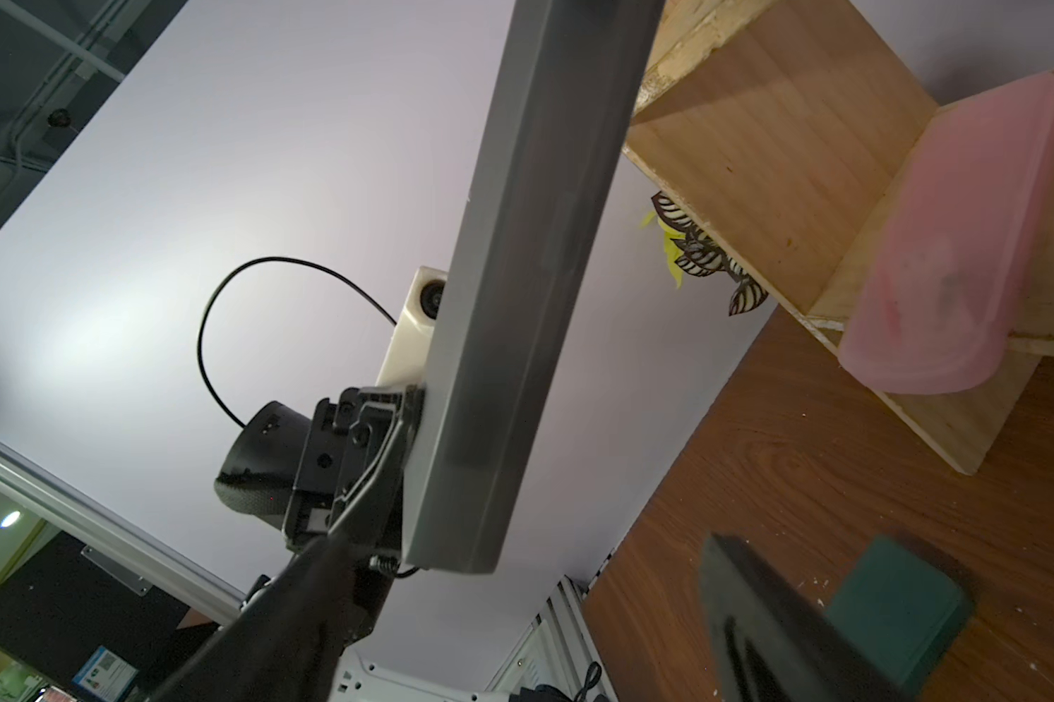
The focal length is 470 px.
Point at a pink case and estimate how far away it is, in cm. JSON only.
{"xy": [923, 341], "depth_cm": 24.9}
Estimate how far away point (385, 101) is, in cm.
68.7
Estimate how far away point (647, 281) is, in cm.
75.8
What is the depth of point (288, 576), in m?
0.089
